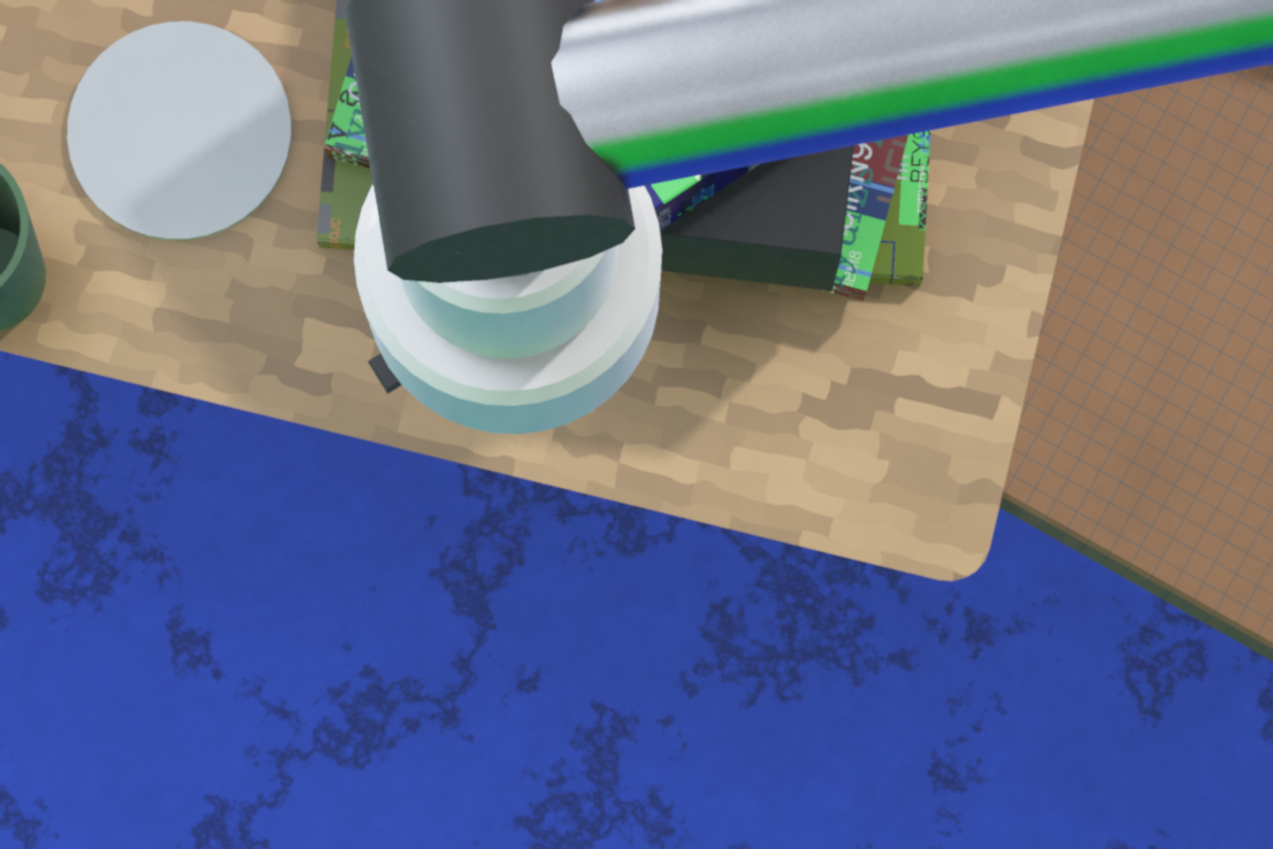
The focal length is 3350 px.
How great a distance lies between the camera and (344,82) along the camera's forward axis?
134.2cm

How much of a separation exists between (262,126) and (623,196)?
653 millimetres

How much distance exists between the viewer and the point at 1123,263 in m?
1.360

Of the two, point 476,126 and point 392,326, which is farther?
point 392,326

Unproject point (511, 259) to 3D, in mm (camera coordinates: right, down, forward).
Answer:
(-28, -37, 751)

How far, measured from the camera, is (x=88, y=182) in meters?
1.362

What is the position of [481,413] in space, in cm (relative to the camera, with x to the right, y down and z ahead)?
(-4.1, -0.3, 89.0)

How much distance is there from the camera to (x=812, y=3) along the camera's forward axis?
721mm

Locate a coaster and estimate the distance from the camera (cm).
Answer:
(179, 130), 136.6 cm

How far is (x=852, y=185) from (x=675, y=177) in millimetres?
602

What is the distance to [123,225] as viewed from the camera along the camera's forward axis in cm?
135.9

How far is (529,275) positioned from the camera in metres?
0.811

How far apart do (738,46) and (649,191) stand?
1.647 feet

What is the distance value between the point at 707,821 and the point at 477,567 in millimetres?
212

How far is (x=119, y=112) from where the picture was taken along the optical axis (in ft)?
4.485

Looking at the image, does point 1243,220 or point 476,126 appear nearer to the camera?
point 476,126

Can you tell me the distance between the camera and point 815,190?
1265 mm

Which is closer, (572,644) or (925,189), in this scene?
(925,189)
